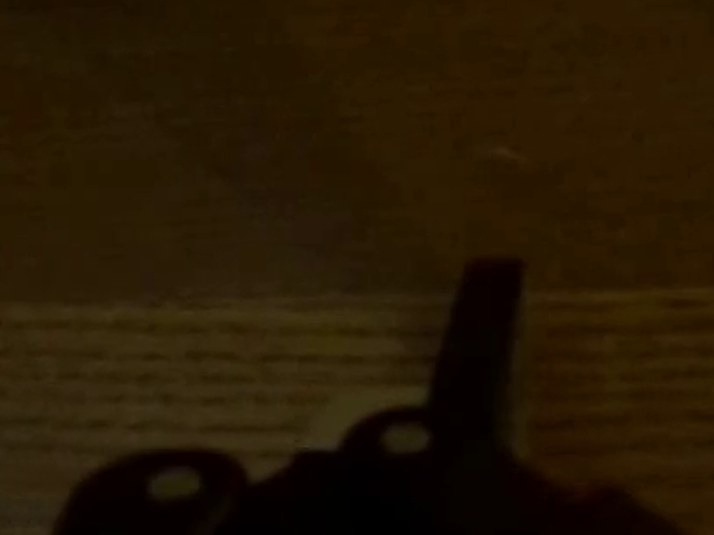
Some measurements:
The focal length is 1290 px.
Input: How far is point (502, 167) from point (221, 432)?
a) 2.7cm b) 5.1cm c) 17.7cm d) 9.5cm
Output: b
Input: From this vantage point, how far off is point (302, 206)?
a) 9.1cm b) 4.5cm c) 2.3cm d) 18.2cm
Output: d
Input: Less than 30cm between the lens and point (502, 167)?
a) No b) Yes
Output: b
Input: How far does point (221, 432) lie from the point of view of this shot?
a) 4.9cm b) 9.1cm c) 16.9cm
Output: c
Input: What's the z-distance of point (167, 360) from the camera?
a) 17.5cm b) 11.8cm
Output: a
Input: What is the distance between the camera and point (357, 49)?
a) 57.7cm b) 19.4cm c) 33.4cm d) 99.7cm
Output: b
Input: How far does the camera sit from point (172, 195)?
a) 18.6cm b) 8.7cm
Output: a
